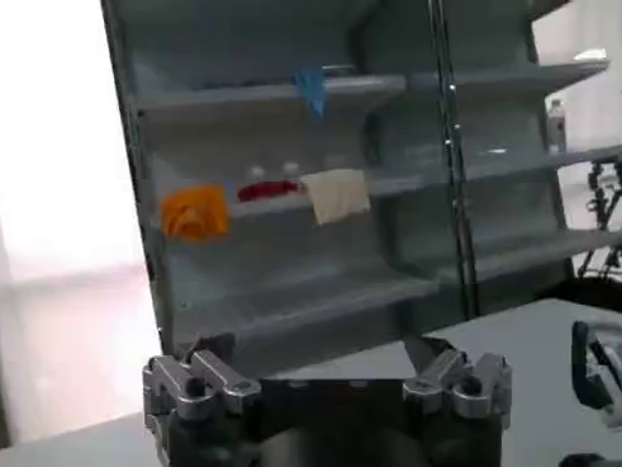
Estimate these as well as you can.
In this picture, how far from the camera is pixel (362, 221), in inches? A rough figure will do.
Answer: Roughly 69 in.
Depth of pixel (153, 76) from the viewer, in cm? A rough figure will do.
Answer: Roughly 151 cm.
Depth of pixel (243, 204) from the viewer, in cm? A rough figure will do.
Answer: Roughly 124 cm.
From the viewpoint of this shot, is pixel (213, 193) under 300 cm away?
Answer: Yes.
